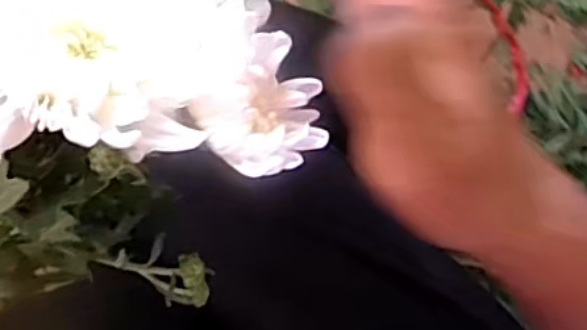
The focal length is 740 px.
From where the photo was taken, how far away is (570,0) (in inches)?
29.38

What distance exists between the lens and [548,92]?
2.505 ft

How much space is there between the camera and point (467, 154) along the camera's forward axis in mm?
198

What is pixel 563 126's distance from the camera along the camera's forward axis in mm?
764

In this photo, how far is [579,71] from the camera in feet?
2.501

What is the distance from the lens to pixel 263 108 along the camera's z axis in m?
0.221
